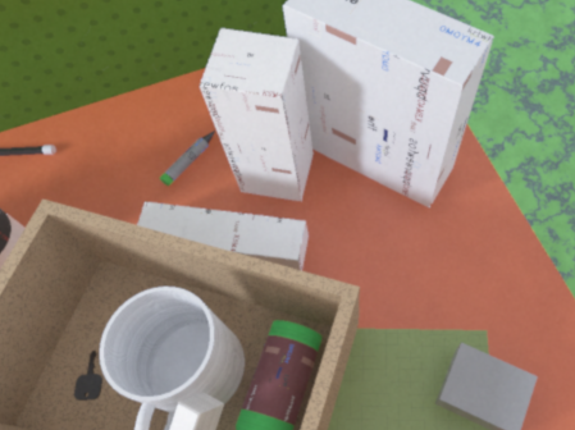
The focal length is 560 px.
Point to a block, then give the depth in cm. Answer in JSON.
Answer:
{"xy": [487, 390], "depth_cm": 50.0}

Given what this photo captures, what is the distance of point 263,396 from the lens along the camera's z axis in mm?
506

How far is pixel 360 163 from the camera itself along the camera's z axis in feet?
2.08

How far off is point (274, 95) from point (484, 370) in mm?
319

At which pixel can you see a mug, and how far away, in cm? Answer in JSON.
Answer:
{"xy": [168, 356], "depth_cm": 55.2}

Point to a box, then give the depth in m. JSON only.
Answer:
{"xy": [384, 79], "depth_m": 0.482}

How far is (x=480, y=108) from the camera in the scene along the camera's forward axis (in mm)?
1765

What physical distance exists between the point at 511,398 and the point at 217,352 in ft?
0.90

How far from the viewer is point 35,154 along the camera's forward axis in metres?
0.71

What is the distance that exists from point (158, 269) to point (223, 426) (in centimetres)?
17.0

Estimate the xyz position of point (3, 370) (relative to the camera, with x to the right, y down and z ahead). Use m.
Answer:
(-0.249, 0.138, 0.535)

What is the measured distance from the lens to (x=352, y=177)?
0.65 meters

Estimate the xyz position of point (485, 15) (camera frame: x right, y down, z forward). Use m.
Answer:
(0.718, -0.721, 1.933)

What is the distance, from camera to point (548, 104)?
1744 millimetres

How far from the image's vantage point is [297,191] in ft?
2.05

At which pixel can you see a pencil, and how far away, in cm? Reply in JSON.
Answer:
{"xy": [10, 151], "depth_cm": 70.7}

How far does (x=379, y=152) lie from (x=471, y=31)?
173mm

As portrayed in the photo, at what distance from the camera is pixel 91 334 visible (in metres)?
0.60
